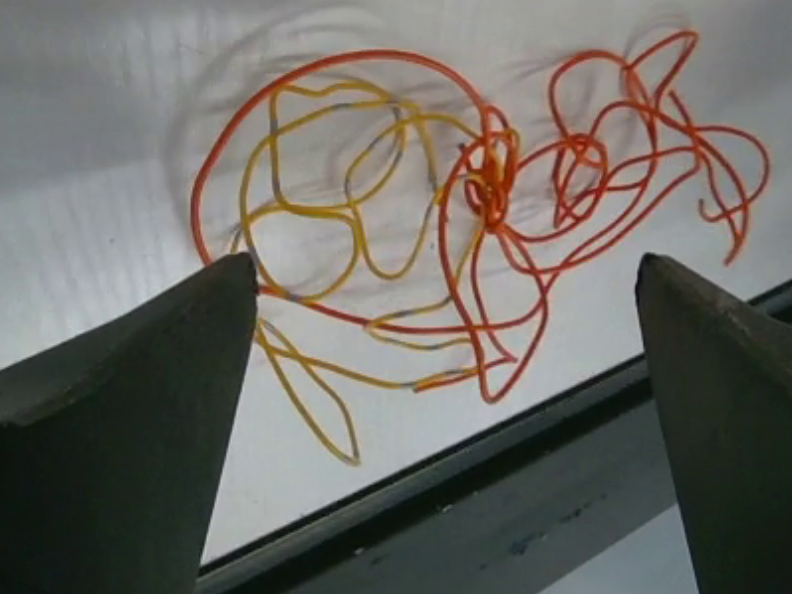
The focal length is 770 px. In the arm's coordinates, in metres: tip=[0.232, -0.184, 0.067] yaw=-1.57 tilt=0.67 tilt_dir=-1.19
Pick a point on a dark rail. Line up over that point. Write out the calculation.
Dark rail: at (467, 503)
Spot straight below the gripper: (301, 145)
Offset right in the image: about 0.051 m
Offset up in the image: about -0.207 m
Image right, in the arm's axes = (cos(yaw), sin(yaw)) = (cos(-1.57), sin(-1.57)) = (0.001, -1.000)
Image up, in the arm's axes = (-sin(yaw), cos(yaw)) = (1.000, 0.001)
Move = offset right * image right + offset up * image up = 0.051 * (0.001, -1.000) + (-0.207) * (1.000, 0.001) = (-0.207, -0.051) m
Goal = tip + move = (0.232, -0.184) + (-0.207, -0.051) = (0.025, -0.235) m
Length of the move = sqrt((-0.207)^2 + (-0.051)^2) = 0.213 m
Lined up to begin with (within 0.02 m)? 0.213 >= 0.02, so no
